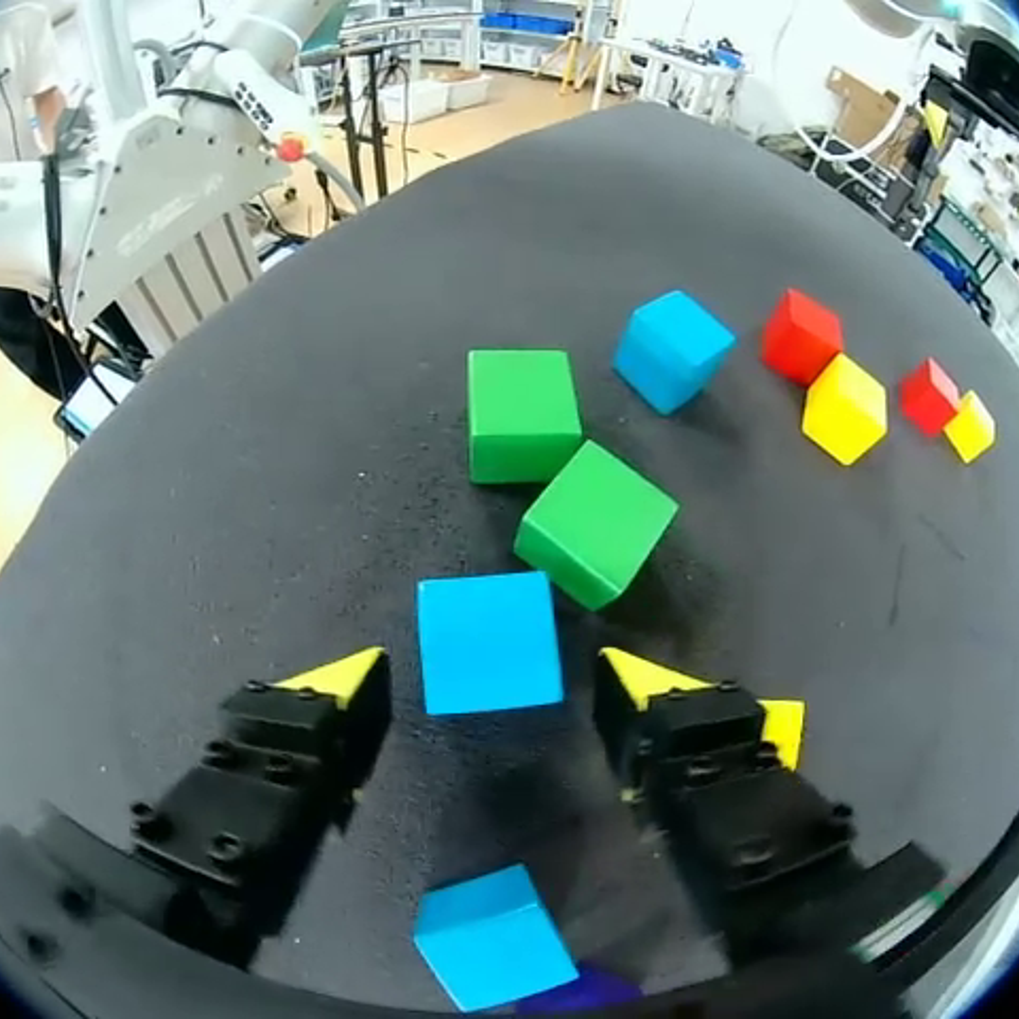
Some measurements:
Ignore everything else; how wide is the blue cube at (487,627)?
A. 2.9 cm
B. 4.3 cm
A
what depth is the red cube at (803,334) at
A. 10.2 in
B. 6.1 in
B
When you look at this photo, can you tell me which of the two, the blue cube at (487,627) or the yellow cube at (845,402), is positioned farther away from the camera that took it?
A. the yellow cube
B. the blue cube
A
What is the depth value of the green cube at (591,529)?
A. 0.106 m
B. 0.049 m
A
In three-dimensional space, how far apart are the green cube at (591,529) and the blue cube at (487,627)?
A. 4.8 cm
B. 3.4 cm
B
